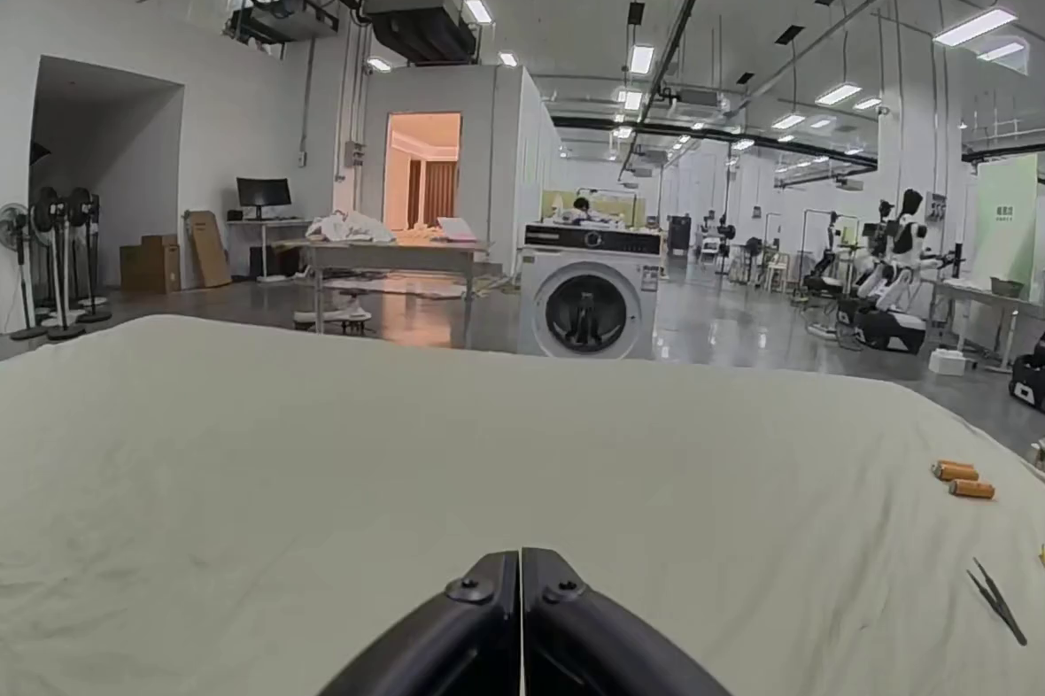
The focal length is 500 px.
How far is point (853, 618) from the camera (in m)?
0.32
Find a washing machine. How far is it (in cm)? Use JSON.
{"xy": [587, 281], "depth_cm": 216.2}
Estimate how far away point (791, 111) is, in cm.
736.0
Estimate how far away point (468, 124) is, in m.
6.73
